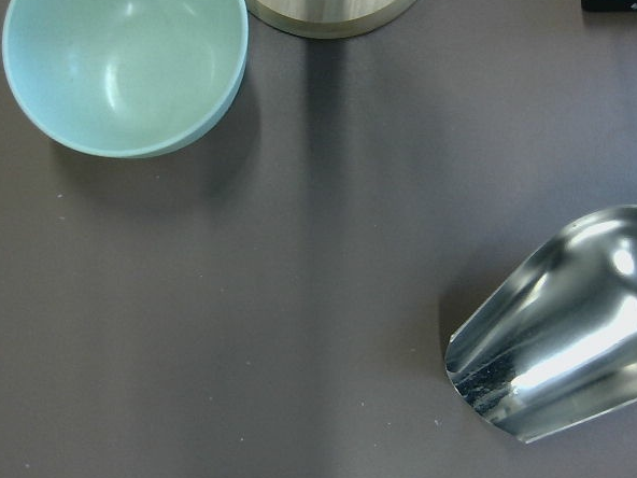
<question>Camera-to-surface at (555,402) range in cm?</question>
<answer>27.8</answer>
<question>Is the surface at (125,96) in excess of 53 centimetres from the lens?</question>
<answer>No.</answer>
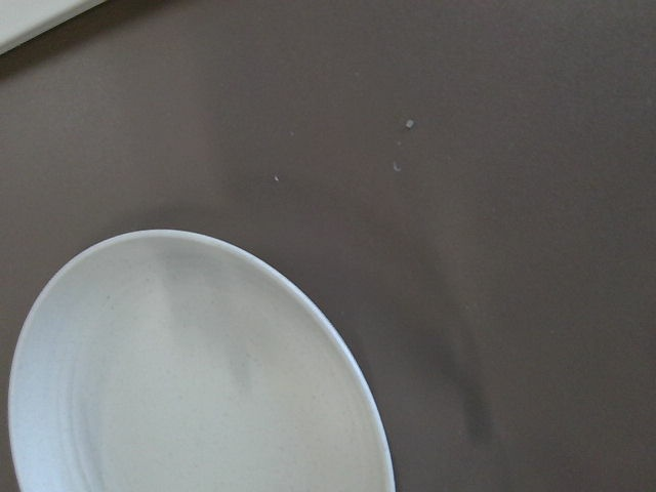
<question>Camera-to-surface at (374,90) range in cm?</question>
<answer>18.8</answer>
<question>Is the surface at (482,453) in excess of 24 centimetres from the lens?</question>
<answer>No.</answer>
